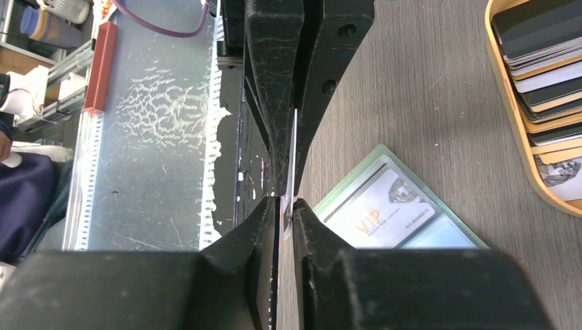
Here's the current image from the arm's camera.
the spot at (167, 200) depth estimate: 0.47m
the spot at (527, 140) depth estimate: 0.20m
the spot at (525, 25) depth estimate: 0.22m
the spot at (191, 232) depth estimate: 0.43m
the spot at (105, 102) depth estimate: 0.64m
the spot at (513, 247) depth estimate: 0.23m
